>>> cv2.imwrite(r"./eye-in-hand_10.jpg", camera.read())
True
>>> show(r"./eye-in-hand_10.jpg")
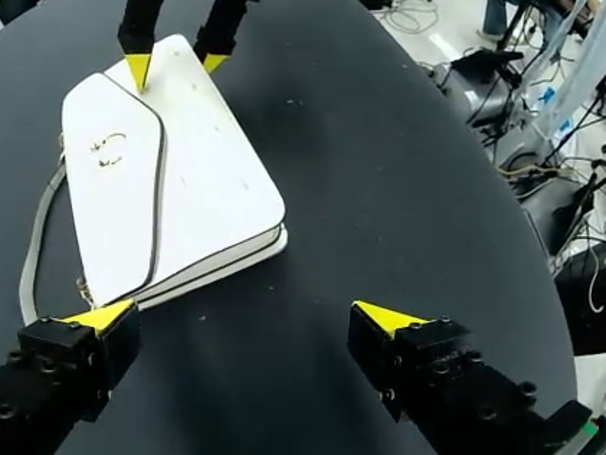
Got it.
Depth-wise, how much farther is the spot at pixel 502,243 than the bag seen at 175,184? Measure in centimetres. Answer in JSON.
{"result_cm": 6.6}
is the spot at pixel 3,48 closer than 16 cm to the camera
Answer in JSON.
{"result": false}
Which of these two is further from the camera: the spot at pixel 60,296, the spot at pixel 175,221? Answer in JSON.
{"result": "spot at pixel 60,296"}
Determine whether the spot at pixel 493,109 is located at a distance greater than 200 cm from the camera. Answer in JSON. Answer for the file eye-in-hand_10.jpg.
{"result": false}
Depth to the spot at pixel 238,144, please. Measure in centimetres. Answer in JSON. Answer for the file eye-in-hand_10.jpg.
{"result_cm": 17.8}
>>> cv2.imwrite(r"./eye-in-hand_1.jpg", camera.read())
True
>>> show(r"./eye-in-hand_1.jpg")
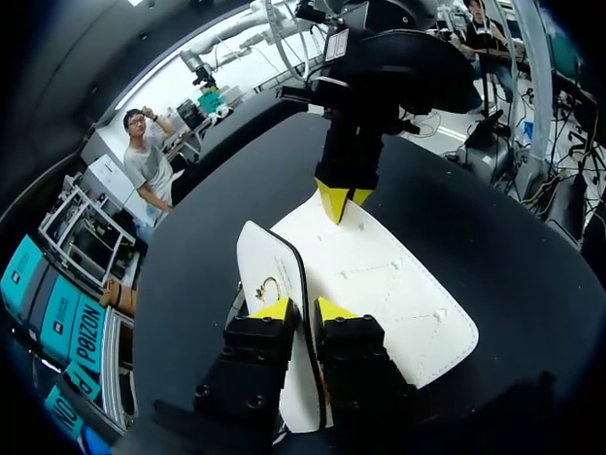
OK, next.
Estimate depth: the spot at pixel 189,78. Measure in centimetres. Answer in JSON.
{"result_cm": 304.9}
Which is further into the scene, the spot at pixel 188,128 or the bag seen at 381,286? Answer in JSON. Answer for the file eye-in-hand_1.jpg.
{"result": "spot at pixel 188,128"}
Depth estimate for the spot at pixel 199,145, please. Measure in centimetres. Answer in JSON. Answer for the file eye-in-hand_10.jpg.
{"result_cm": 17.8}
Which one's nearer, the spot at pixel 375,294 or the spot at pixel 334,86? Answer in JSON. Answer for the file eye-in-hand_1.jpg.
{"result": "spot at pixel 334,86"}
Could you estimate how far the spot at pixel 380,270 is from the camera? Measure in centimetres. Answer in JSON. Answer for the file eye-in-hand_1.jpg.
{"result_cm": 13.1}
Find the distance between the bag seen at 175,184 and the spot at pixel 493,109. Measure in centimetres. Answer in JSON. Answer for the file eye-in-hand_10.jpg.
{"result_cm": 117.6}
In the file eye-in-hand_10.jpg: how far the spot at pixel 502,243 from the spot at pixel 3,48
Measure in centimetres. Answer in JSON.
{"result_cm": 82.8}
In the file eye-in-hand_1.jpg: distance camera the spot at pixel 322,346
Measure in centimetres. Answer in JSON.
{"result_cm": 7.5}
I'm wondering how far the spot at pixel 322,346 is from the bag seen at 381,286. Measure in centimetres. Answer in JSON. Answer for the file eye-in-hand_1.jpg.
{"result_cm": 7.0}
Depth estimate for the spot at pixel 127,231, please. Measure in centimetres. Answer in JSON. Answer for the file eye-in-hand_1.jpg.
{"result_cm": 263.7}
